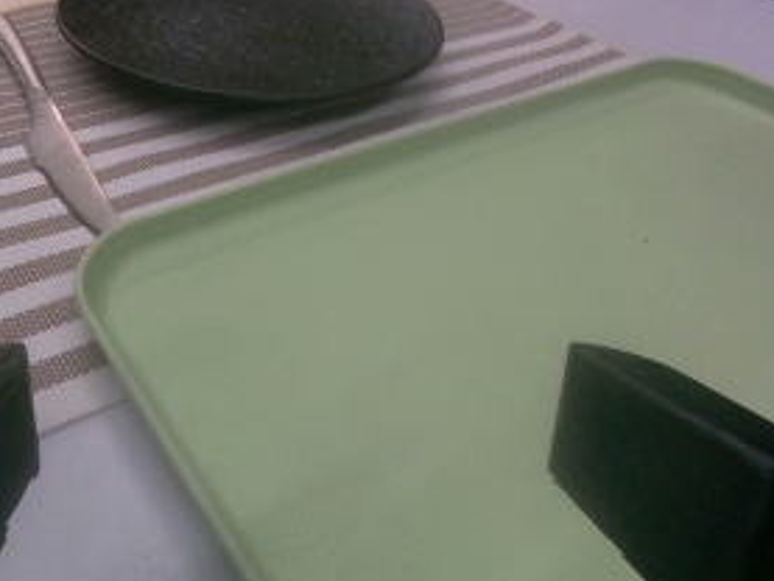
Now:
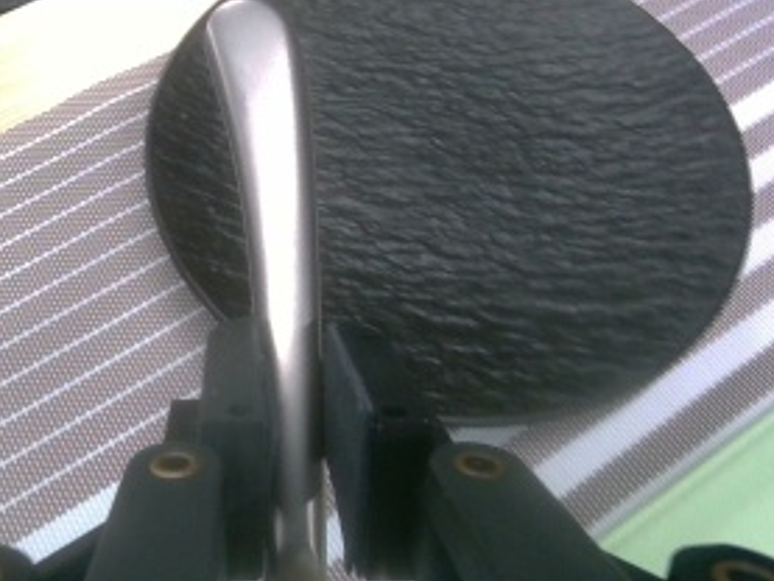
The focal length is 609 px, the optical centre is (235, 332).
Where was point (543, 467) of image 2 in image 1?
[309, 158]
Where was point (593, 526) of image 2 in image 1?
[334, 166]
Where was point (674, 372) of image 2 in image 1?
[405, 127]
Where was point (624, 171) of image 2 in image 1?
[374, 37]
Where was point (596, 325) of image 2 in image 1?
[344, 83]
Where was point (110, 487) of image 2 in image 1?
out of view
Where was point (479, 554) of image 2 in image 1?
on the gripper
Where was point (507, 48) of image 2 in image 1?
out of view
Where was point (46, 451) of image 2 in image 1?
out of view
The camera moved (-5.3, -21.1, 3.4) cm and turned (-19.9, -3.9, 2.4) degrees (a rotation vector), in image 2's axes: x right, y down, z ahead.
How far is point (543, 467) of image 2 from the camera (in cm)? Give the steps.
Match in image 1: (309, 158)
Lens distortion: small
Without the rotation = (309, 158) rotated by (19.9, 3.9, -2.4) degrees = (356, -117)
Shift in y = -117 - 467 = -584 px
Pixels from centre = -117 - 332 = -449 px
Depth = (focal length * move down - pixels from centre * move ahead) / shift = (609 * (-21.1) - (-449) * 3.4) / (-584) = (-12849.9 - (-1526.6)) / (-584) = -11323.3 / (-584) = 19.4 cm
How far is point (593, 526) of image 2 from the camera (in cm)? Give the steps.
Match in image 1: (334, 166)
Lens distortion: small
Without the rotation = (334, 166) rotated by (19.9, 3.9, -2.4) degrees = (386, -108)
Shift in y = -108 - 526 = -634 px
Pixels from centre = -108 - 332 = -440 px
Depth = (focal length * move down - pixels from centre * move ahead) / shift = (609 * (-21.1) - (-440) * 3.4) / (-634) = (-12849.9 - (-1496)) / (-634) = -11353.9 / (-634) = 17.9 cm
